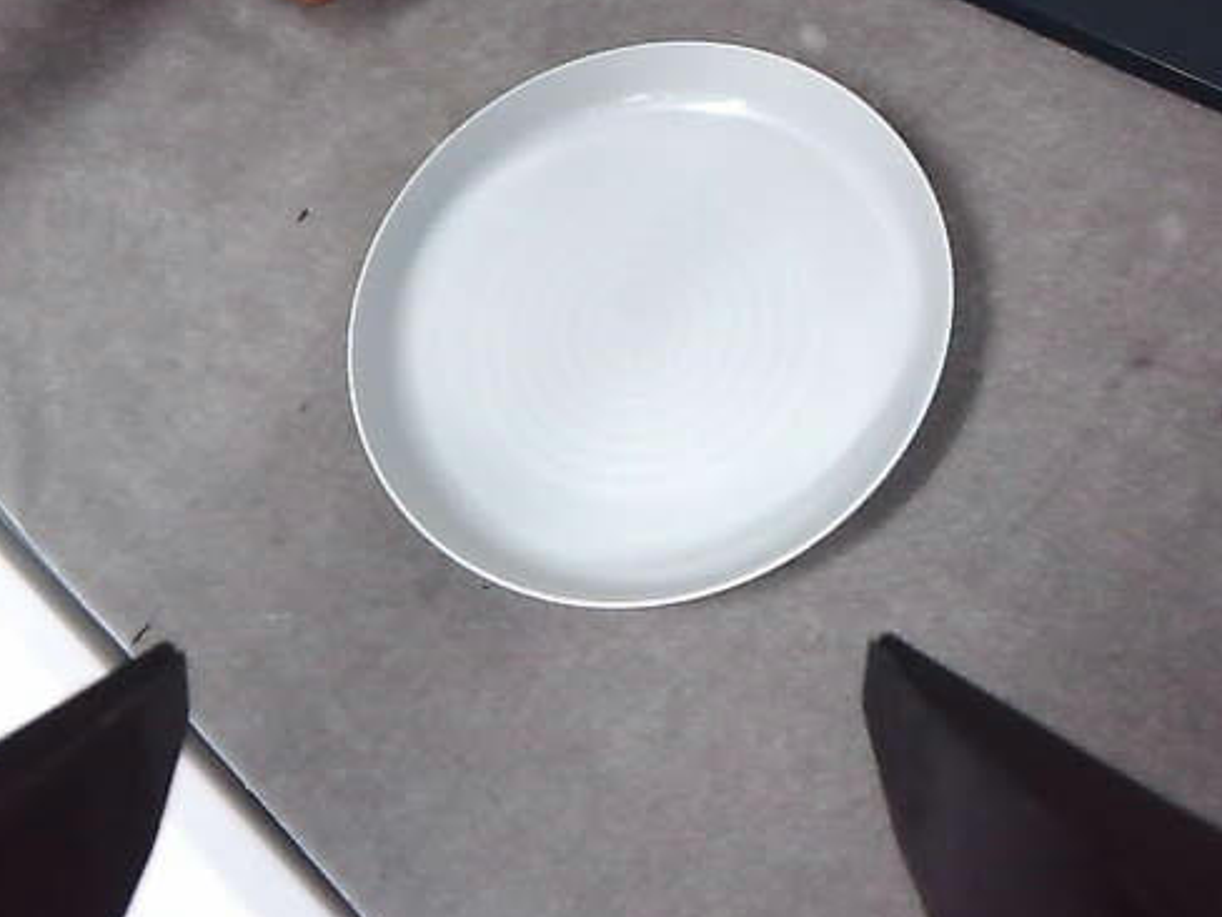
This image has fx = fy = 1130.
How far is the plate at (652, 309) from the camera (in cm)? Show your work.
Actual size ≈ 18.5 cm
Opposite edges: (431, 542), (867, 106)
Size in the image = √((867 - 431)² + (542 - 106)²) = 617 px
Depth = focal length × actual size / size in the image = 1130 × 18.5 / 617 = 33.9 cm
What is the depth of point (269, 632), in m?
0.36
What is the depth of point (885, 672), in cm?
11.6
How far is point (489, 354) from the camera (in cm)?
36.8
